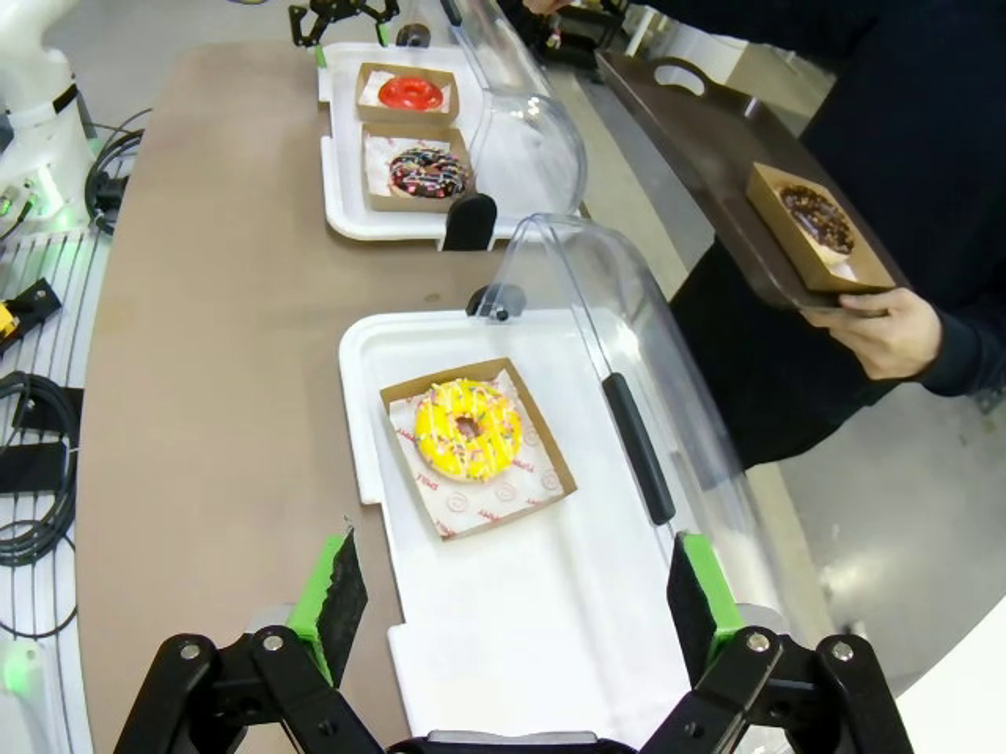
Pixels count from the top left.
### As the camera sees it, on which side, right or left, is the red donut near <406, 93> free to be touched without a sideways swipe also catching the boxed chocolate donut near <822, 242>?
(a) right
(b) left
(b)

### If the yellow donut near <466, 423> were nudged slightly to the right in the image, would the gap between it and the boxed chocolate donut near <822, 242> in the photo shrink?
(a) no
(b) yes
(b)

